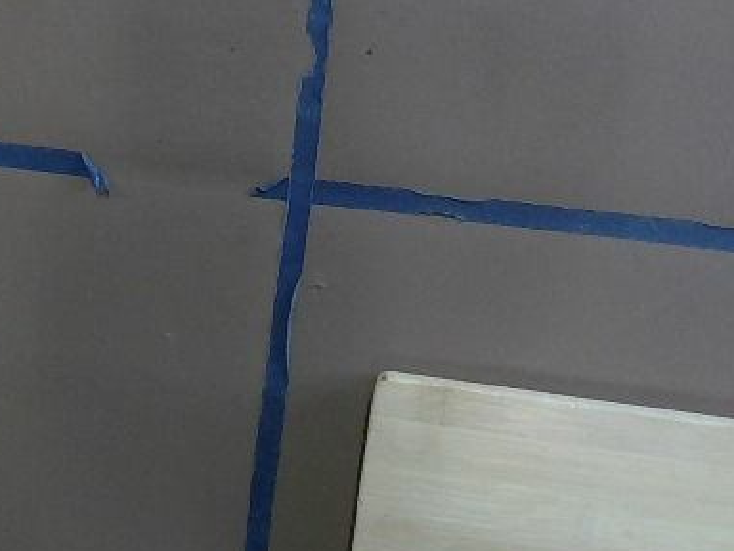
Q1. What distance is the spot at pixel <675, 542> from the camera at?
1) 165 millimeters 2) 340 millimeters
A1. 2

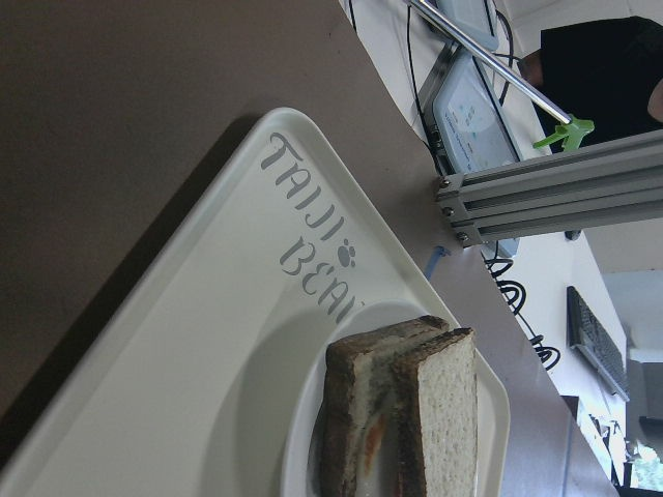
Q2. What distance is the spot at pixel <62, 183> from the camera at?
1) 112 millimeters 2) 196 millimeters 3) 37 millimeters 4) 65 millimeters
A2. 2

